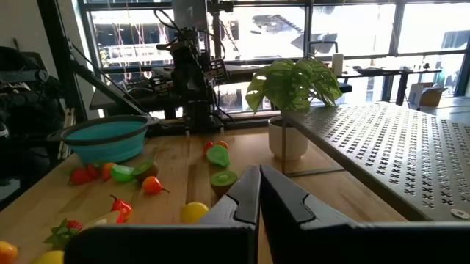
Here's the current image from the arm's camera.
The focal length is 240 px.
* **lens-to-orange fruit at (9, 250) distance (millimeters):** 300
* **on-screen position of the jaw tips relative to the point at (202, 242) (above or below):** above
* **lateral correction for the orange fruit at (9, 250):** left
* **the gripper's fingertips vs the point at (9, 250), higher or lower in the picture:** higher
